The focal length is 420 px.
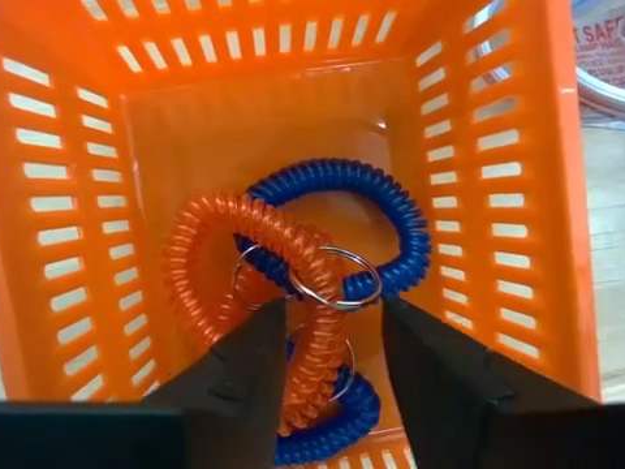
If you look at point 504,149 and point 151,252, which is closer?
point 504,149

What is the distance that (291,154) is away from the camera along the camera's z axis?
0.13 m

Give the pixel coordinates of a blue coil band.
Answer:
(379, 223)

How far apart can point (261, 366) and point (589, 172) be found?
13.4 cm

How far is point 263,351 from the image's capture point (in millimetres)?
74

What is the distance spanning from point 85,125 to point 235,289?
2.31 inches

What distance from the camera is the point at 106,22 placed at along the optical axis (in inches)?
3.75

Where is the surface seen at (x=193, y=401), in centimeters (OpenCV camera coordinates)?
(-1.6, 2.3, 5.6)

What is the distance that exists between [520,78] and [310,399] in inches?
3.69

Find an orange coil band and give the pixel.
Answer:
[229, 266]

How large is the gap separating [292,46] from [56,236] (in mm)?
77

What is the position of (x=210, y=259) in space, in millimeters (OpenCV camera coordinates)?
(-31, 8, 127)

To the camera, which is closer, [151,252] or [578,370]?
[578,370]

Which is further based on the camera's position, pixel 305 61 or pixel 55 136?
pixel 305 61

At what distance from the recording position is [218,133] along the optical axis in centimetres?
12.7

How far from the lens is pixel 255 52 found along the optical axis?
0.381ft

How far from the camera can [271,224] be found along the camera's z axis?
0.11 m

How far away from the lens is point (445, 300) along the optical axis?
13.0 cm

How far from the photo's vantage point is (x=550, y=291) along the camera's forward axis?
90 millimetres
